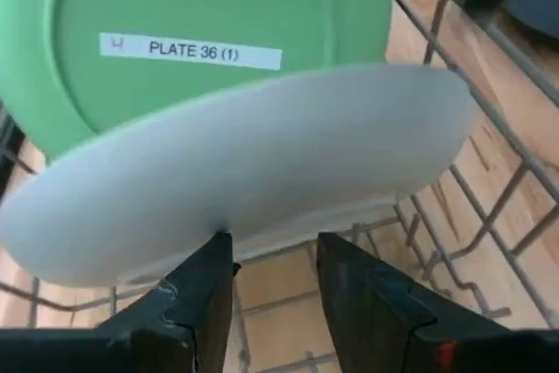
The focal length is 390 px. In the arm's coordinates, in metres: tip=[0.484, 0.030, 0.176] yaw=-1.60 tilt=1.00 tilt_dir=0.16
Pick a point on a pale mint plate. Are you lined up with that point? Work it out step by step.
Pale mint plate: at (242, 160)
Where the gripper would land if lowered straight down: (337, 366)
Error right in the image ≈ -0.001 m
Error up in the image ≈ 0.007 m
Image right, in the arm's axes = (cos(yaw), sin(yaw)) = (cos(-1.60), sin(-1.60)) = (-0.029, -1.000)
Image up, in the arm's axes = (-sin(yaw), cos(yaw)) = (1.000, -0.029)
Move = error right · image right + error up · image up = -0.001 · (-0.029, -1.000) + 0.007 · (1.000, -0.029) = (0.007, 0.001) m
Goal = tip + move = (0.484, 0.030) + (0.007, 0.001) = (0.491, 0.031) m
Length of the move = √(0.007² + 0.001²) = 0.007 m
Lined up (within 0.02 m)? 0.007 < 0.02, so yes
